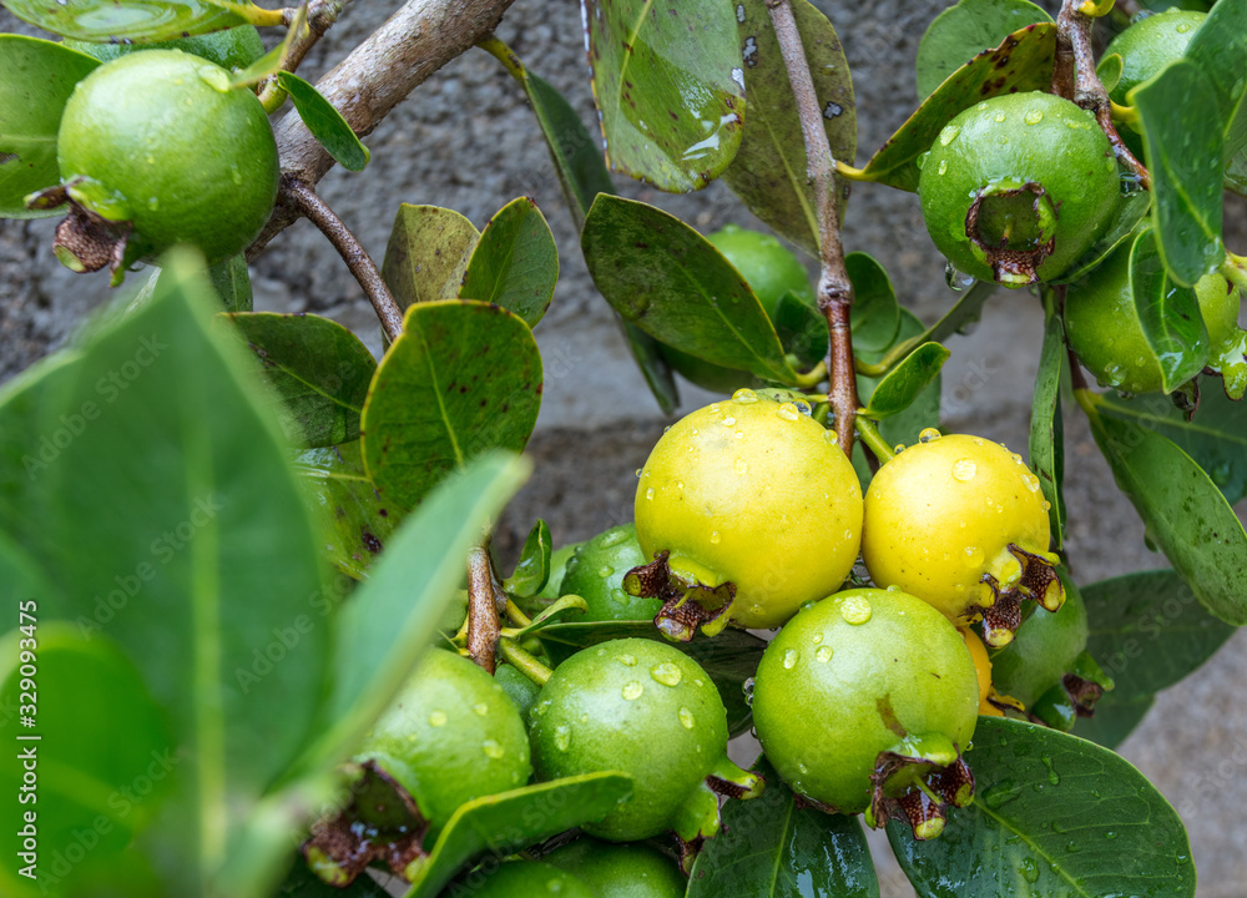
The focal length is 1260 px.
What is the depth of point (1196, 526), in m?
0.22
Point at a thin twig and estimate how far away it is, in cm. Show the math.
Pixel: (344, 250)
Edges: (287, 175), (402, 332)
Apparent size = sqrt((402 - 287)^2 + (332 - 175)^2) = 195 px
Real size: about 3.3 cm
Depth = focal length * real size / apparent size = 1260 * 3.3 / 195 = 21.3 cm
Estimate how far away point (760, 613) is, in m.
0.19
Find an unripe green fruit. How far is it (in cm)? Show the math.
Pixel: (863, 696)
Edges: (763, 751), (960, 641)
Apparent size = sqrt((960 - 763)^2 + (751 - 641)^2) = 226 px
Real size: about 3.1 cm
Depth = focal length * real size / apparent size = 1260 * 3.1 / 226 = 17.3 cm
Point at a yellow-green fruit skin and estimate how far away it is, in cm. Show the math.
Pixel: (752, 505)
Edges: (662, 435), (847, 575)
Apparent size = sqrt((847 - 662)^2 + (575 - 435)^2) = 232 px
Real size: about 3.4 cm
Depth = focal length * real size / apparent size = 1260 * 3.4 / 232 = 18.5 cm
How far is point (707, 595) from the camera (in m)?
0.18
